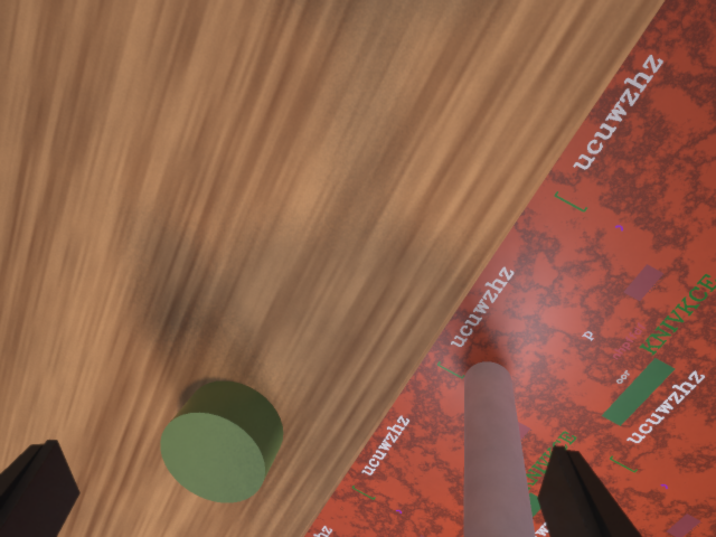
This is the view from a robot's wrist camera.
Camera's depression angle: 66 degrees
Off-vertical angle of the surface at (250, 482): 90 degrees
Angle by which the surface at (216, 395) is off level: 90 degrees
